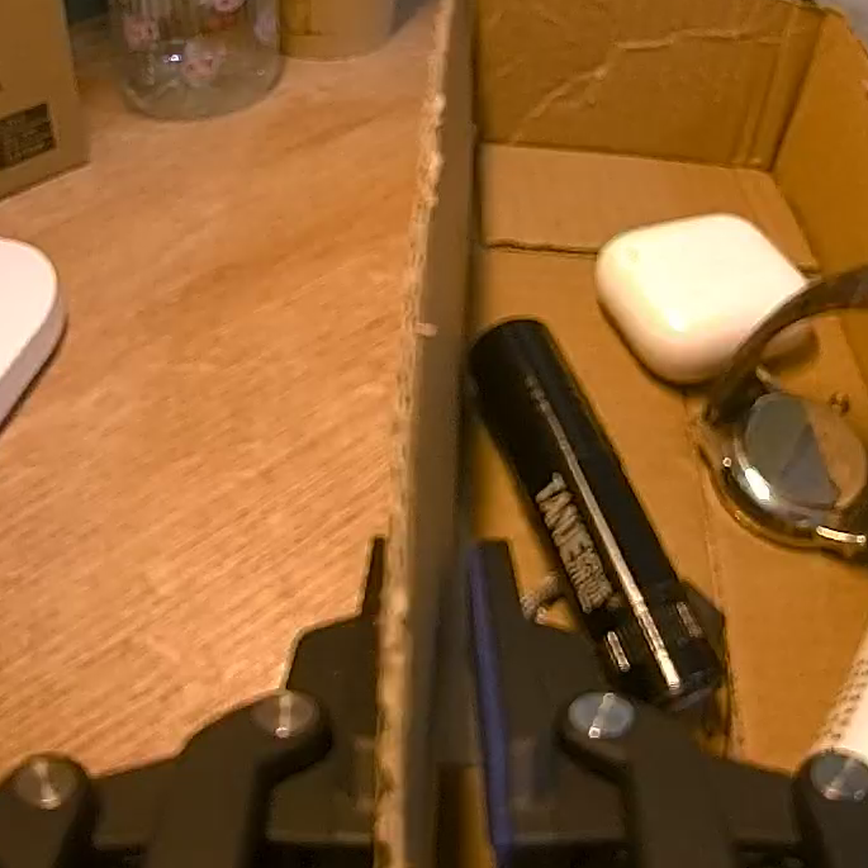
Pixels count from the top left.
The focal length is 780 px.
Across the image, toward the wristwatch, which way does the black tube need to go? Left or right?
right
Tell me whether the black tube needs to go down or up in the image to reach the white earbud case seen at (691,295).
up
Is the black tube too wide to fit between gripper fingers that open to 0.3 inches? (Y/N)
Y
